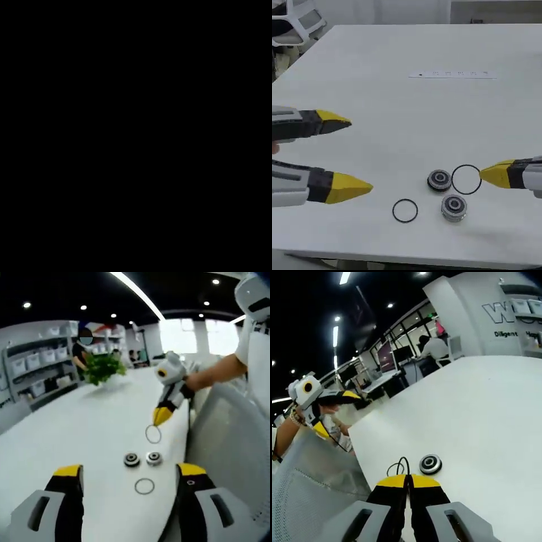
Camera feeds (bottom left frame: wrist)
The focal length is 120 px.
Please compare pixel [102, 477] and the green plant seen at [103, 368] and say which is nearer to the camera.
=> Pixel [102, 477]
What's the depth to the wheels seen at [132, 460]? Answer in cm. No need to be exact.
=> Roughly 28 centimetres
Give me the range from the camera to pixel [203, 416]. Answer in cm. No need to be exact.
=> Roughly 33 centimetres
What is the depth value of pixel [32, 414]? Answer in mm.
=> Roughly 796 millimetres
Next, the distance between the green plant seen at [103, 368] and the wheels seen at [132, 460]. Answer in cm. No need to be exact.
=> Roughly 73 centimetres
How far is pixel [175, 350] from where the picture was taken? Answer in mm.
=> Roughly 4272 millimetres
